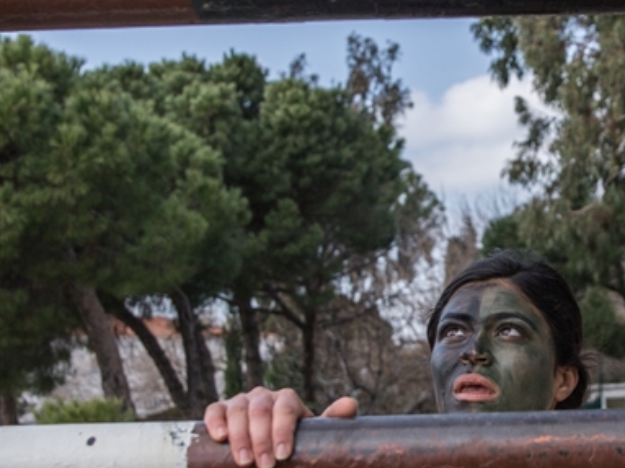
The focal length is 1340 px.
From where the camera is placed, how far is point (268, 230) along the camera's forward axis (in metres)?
28.3

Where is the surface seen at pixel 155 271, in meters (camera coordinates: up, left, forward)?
(-0.61, 2.39, 21.67)

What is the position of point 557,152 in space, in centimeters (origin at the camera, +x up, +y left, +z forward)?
(120, -355, 1942)

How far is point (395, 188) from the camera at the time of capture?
101 ft

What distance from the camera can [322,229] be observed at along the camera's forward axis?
29.1 meters

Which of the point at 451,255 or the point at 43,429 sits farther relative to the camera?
the point at 451,255

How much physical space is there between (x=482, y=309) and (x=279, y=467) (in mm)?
1477

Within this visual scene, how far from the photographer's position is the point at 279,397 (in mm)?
1187

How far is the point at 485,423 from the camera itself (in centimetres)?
103

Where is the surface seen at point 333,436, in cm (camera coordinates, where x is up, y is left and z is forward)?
(-16, -2, 108)

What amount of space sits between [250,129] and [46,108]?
921 cm

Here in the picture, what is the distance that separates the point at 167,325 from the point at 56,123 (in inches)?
480

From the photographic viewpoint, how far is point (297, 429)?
3.59ft

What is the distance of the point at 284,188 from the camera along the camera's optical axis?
94.7ft

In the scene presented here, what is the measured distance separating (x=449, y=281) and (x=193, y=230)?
1958cm

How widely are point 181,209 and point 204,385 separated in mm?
7599

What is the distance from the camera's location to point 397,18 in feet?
3.85

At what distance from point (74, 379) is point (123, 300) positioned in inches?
214

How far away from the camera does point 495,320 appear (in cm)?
249
